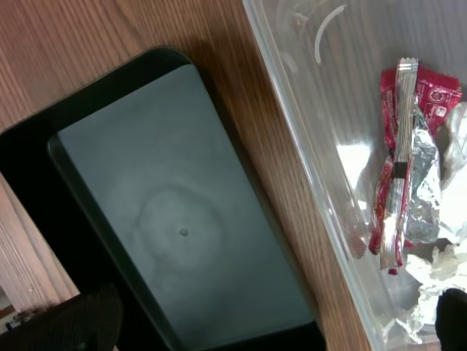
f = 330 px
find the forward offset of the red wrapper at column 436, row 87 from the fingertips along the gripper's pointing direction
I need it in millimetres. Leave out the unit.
134

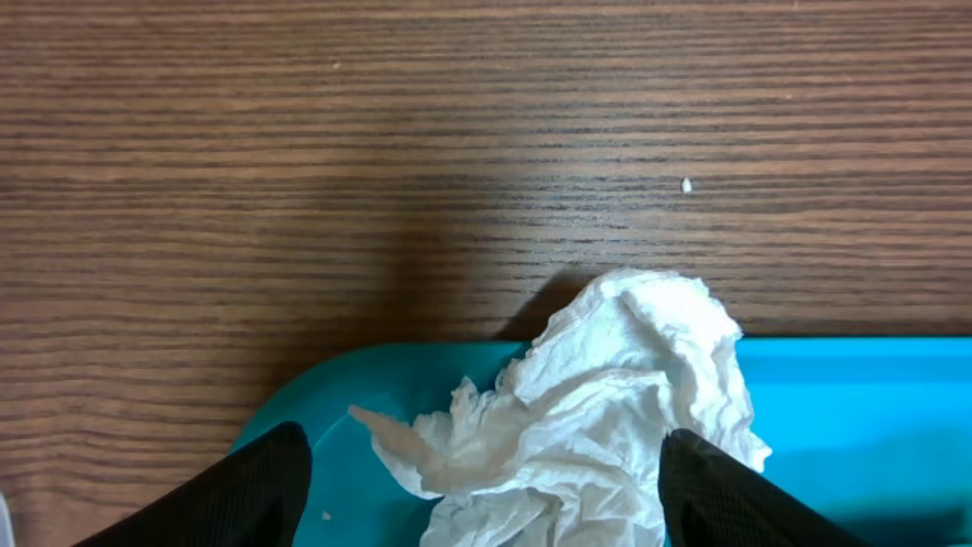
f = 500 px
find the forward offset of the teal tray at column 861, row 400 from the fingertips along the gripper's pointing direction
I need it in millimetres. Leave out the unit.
31

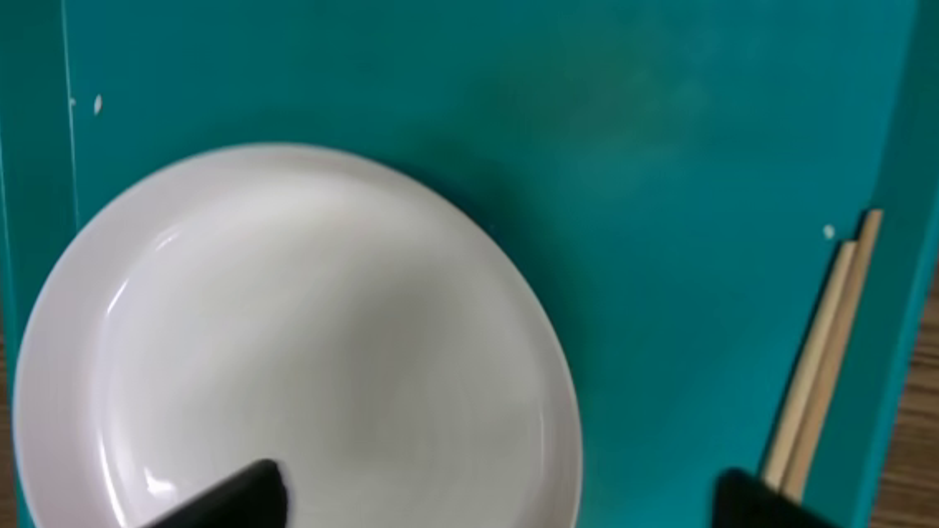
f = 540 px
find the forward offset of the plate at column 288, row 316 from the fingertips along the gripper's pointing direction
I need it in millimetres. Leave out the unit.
93

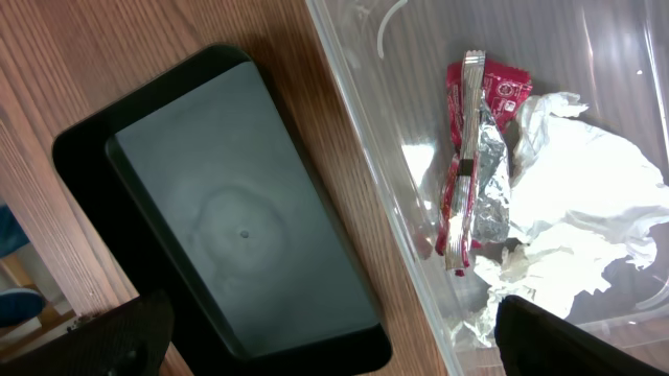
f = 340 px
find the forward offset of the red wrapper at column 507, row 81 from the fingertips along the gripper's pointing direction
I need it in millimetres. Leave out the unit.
131

